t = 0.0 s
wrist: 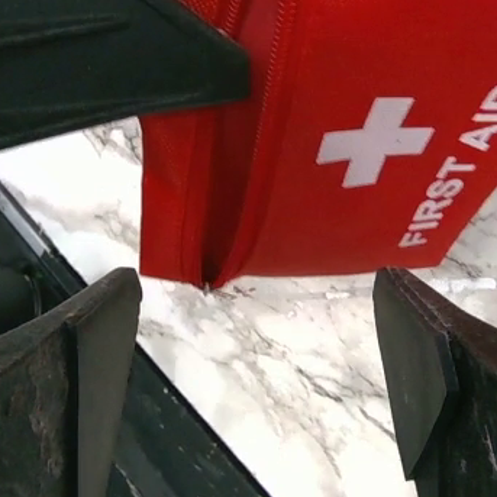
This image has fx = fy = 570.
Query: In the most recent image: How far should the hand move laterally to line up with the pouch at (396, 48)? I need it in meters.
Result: 0.036 to the right
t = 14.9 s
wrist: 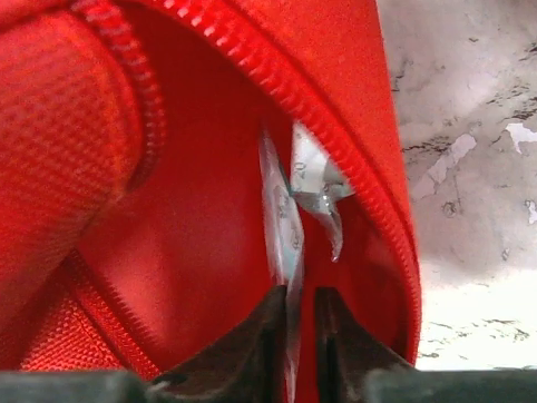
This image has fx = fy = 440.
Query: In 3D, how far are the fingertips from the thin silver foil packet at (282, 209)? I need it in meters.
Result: 0.039
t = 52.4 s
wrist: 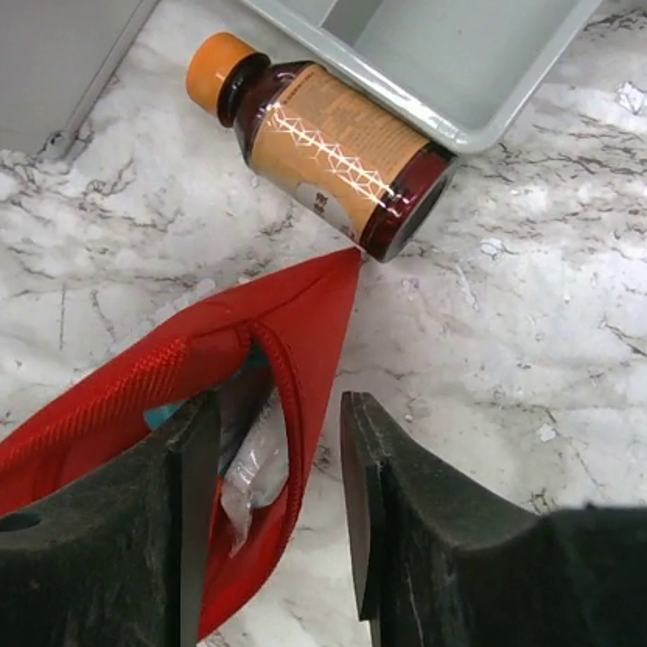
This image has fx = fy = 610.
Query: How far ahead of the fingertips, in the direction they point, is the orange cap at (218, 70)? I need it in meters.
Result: 0.126
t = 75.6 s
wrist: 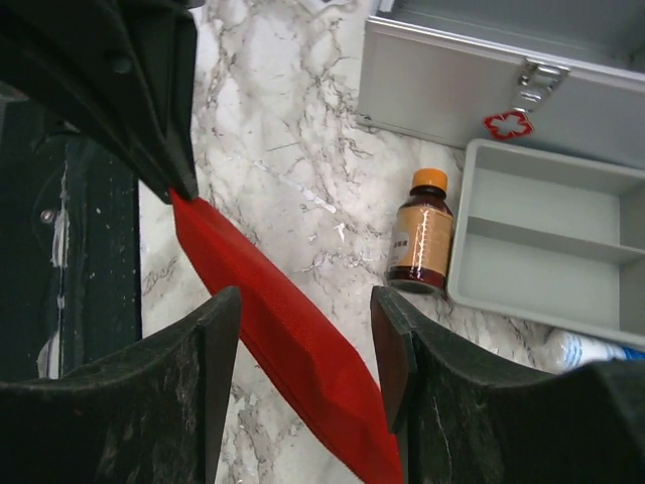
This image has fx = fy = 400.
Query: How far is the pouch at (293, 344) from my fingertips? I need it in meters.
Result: 0.027
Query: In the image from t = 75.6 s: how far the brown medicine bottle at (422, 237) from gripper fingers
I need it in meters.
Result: 0.169
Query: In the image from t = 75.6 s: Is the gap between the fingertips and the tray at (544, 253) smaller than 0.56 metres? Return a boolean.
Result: True
